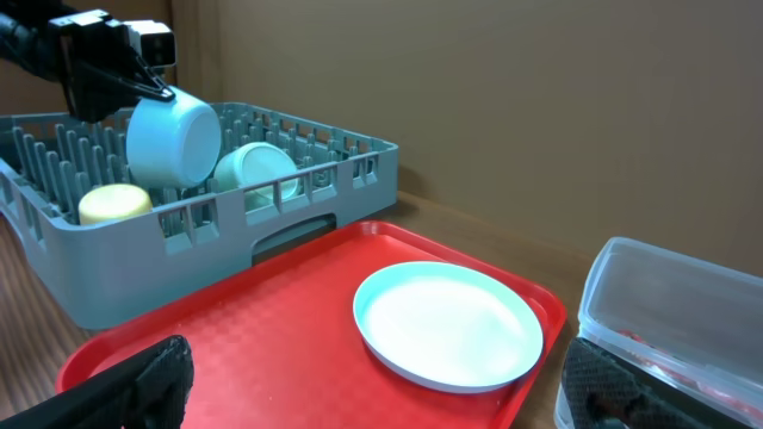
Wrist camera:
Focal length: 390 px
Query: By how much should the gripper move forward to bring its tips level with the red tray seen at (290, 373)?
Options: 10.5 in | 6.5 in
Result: 6.5 in
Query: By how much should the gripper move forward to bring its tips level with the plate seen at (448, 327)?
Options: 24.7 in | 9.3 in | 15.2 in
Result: 9.3 in
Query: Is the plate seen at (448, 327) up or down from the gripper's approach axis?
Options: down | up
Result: down
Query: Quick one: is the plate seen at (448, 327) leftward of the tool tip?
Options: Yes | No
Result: No
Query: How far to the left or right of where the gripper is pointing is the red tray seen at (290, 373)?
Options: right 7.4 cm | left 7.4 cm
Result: left 7.4 cm
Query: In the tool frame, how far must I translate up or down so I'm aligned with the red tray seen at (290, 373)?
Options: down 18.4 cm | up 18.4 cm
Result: down 18.4 cm
